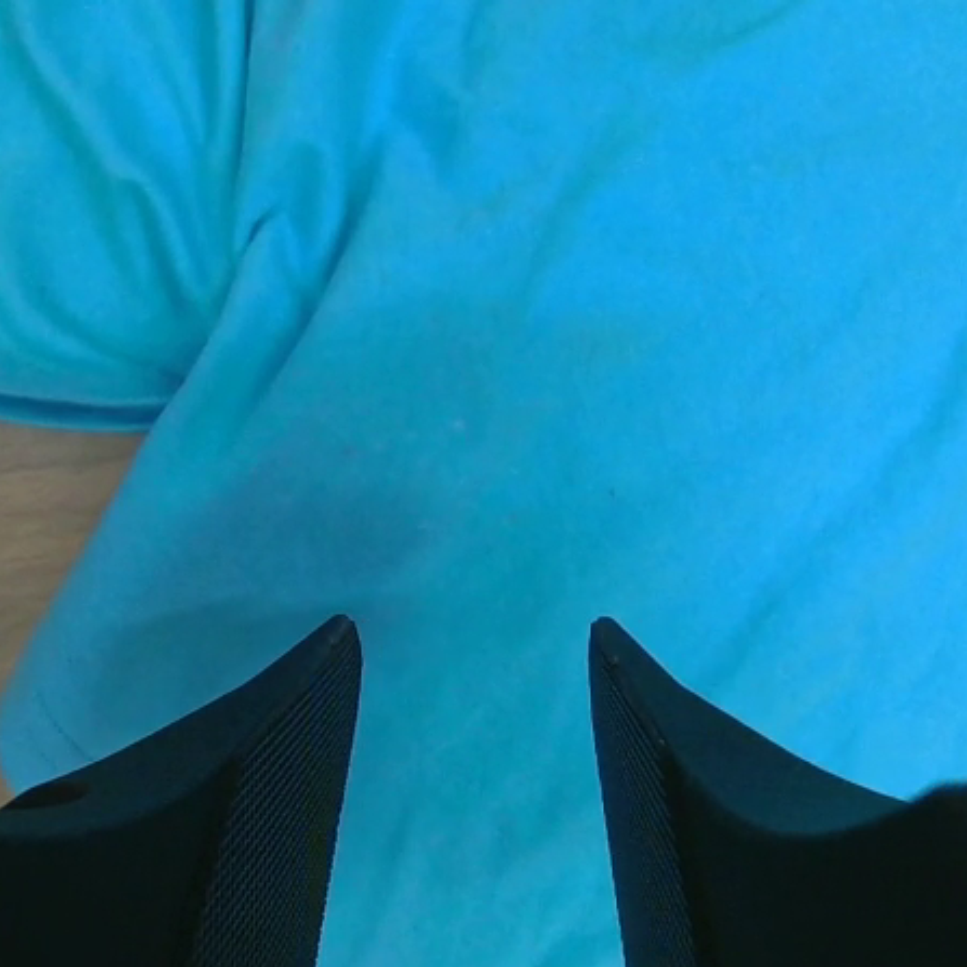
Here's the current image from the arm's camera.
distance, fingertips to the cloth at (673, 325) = 9.9 cm.
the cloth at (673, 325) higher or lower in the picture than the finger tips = Higher.
